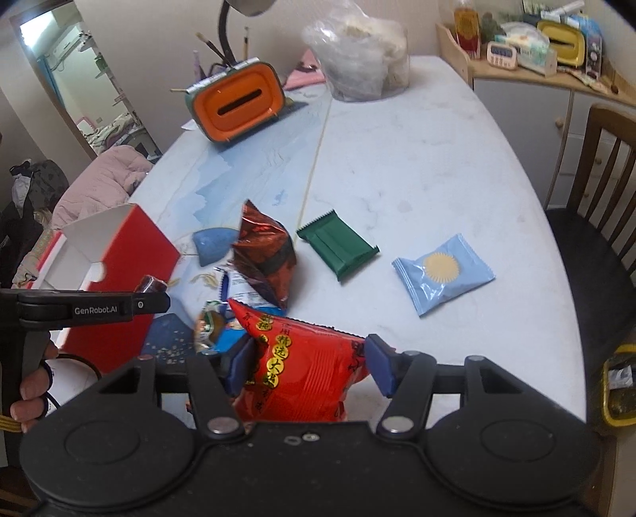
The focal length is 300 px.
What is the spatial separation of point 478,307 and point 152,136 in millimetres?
1427

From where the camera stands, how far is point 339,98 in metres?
0.56

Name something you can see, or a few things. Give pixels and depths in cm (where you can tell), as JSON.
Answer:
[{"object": "wooden chair", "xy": [608, 167]}, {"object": "green bar packet", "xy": [338, 247], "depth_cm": 30.9}, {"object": "red snack bag", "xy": [306, 374], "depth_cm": 12.4}, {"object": "wooden shelf", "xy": [517, 68], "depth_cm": 45.7}, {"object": "light blue pouch", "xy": [443, 273], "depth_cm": 25.1}]

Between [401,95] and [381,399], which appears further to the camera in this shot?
[401,95]

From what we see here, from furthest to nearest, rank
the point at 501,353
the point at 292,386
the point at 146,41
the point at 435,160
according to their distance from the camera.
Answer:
the point at 146,41 > the point at 435,160 > the point at 501,353 > the point at 292,386

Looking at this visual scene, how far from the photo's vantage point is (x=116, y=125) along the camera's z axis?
2.76 m

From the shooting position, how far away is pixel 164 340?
319 mm

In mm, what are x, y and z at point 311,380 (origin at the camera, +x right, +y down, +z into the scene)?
(-1, 48, 123)

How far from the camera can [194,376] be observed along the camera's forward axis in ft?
0.25

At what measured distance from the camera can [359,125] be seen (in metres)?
0.47

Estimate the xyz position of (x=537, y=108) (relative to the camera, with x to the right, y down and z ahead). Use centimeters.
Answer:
(53.9, -39.0, 47.3)

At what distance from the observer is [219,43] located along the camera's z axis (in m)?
0.77

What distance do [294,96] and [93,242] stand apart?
22.39 inches

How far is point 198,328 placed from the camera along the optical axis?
0.883 ft

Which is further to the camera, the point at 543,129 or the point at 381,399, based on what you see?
the point at 543,129

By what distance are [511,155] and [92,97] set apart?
420.6 centimetres

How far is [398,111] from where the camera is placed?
18.75 inches

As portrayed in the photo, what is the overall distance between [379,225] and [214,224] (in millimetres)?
241
